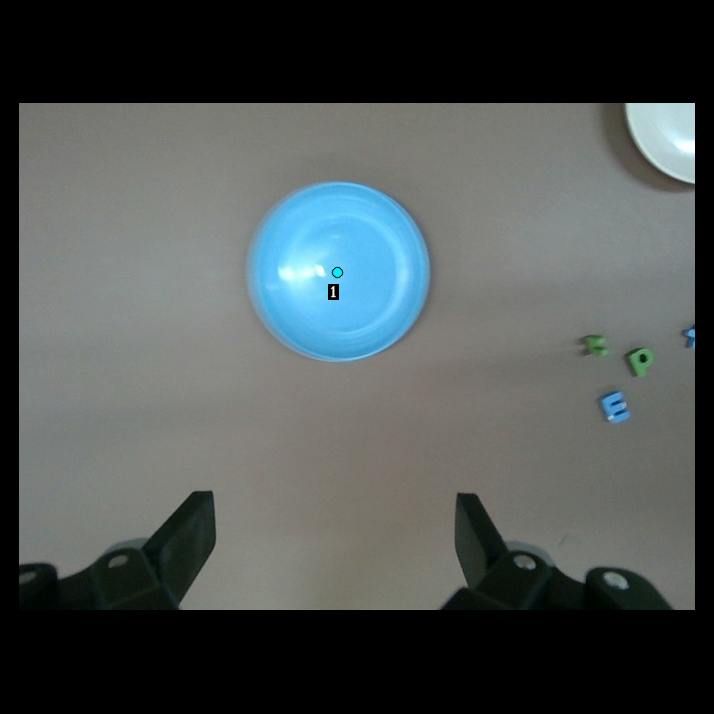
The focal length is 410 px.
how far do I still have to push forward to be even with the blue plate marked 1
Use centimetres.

Around 33.1 cm

